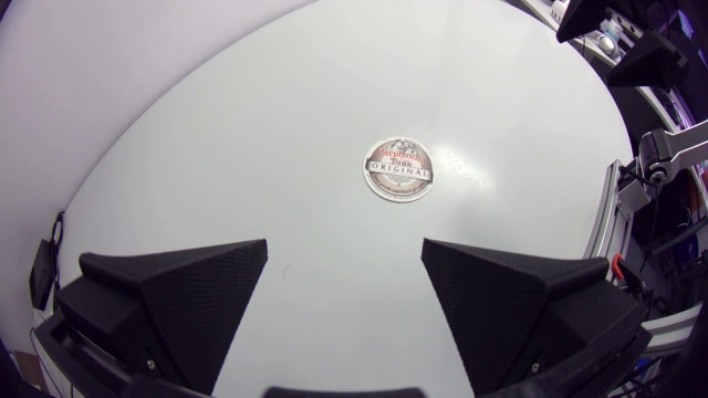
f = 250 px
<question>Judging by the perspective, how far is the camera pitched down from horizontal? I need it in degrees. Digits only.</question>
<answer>67</answer>
